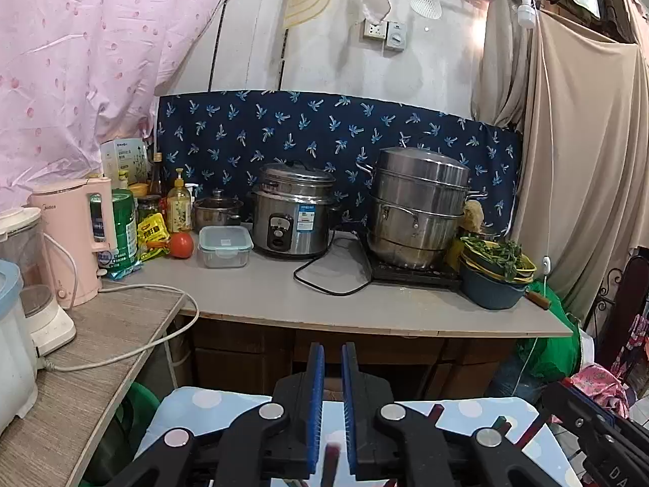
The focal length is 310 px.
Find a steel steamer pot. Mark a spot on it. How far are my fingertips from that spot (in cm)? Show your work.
Where the fingertips would meet: pixel (331, 350), depth ≈ 13.1 cm
Steel steamer pot: pixel (419, 188), depth ≈ 75.2 cm
Ahead = object depth - fingertip depth = 75.2 - 13.1 = 62.1 cm
Right of the fingertips ≈ 22.4 cm
Down from the fingertips ≈ -24.5 cm
Total distance = √(ahead² + right² + down²) = √(62.1² + 22.4² + (-24.5)²) = 70.4 cm
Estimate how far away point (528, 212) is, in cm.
101.6
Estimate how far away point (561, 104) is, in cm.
81.8
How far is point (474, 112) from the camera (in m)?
1.096
